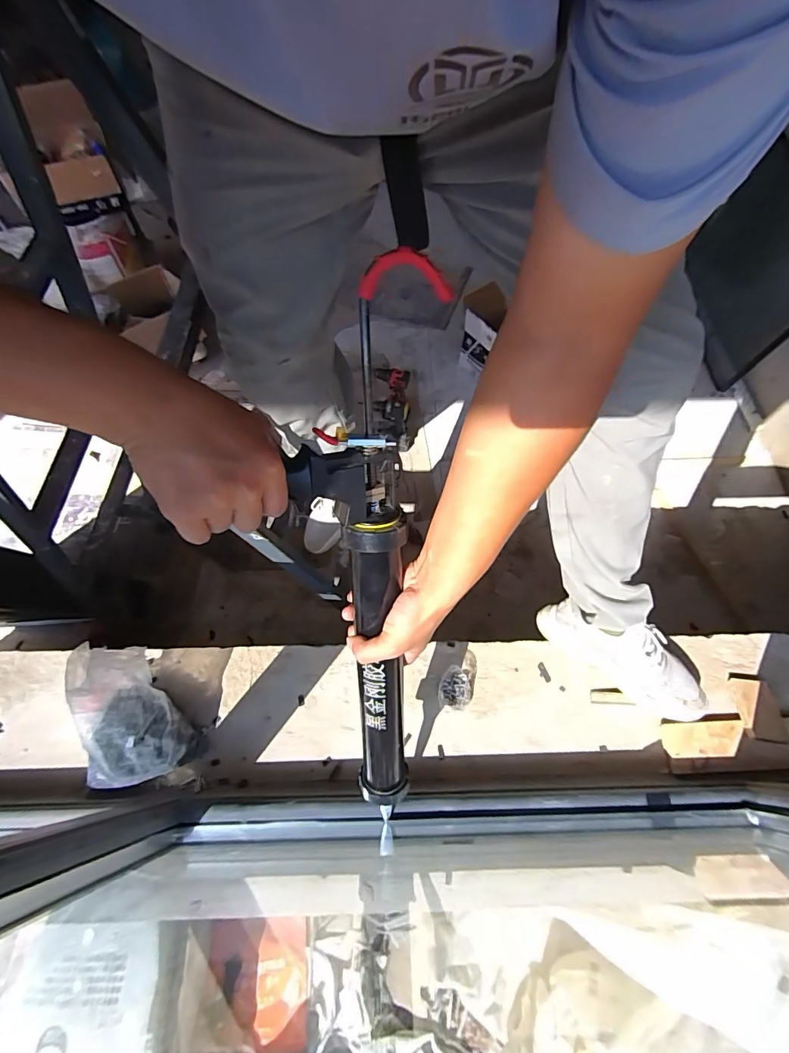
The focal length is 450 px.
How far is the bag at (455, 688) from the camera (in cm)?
75.6
